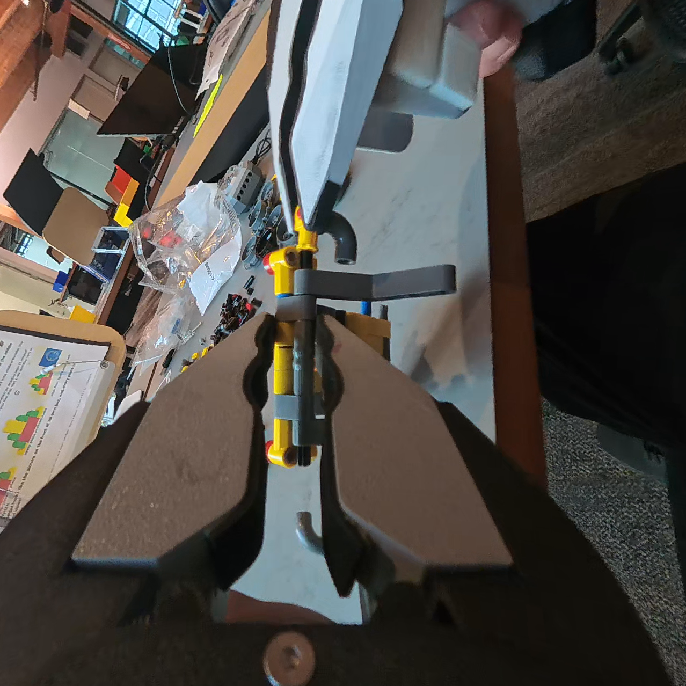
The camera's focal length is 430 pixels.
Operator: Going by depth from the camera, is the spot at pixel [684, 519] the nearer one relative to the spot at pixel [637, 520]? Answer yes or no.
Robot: yes
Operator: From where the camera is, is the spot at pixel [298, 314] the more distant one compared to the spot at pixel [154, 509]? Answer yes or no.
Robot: yes
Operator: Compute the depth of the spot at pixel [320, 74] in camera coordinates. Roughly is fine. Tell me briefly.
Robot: About 13 cm.
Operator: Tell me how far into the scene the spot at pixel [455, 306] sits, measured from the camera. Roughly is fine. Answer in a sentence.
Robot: It's 20 cm away.
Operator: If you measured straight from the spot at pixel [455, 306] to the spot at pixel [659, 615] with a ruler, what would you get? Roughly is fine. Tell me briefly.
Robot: Roughly 71 cm.
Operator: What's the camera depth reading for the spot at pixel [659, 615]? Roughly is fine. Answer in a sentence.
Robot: It's roughly 65 cm from the lens.
